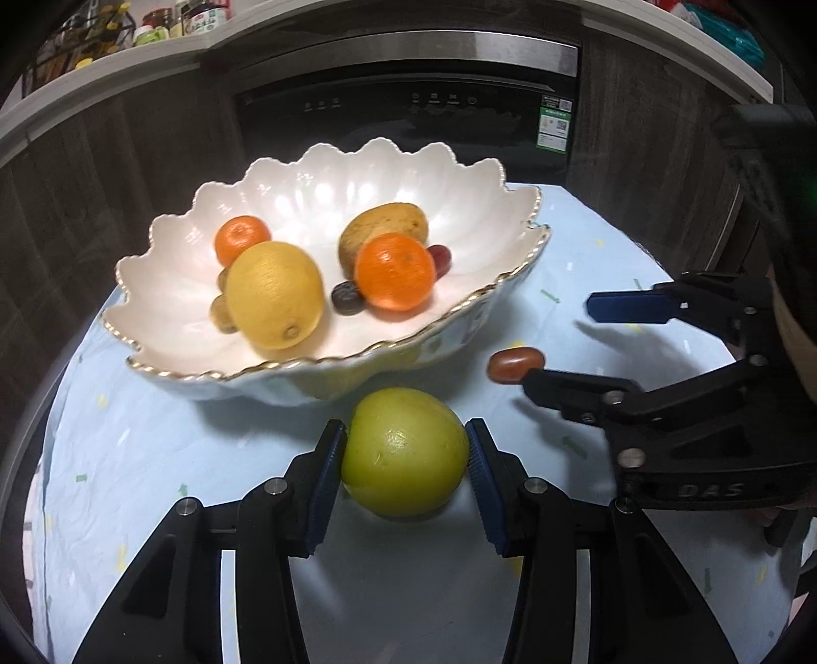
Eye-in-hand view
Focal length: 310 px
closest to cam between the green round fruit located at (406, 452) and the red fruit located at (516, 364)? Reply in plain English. In the depth comparison of the green round fruit located at (406, 452) and the red fruit located at (516, 364), the closer one is the green round fruit.
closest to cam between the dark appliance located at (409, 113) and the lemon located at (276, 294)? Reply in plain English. In the depth comparison of the dark appliance located at (409, 113) and the lemon located at (276, 294), the closer one is the lemon.
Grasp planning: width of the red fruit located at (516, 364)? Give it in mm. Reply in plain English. The red fruit located at (516, 364) is approximately 19 mm in width.
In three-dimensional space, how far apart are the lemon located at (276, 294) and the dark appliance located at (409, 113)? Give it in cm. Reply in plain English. The real-world distance between the lemon located at (276, 294) and the dark appliance located at (409, 113) is approximately 41.1 cm.
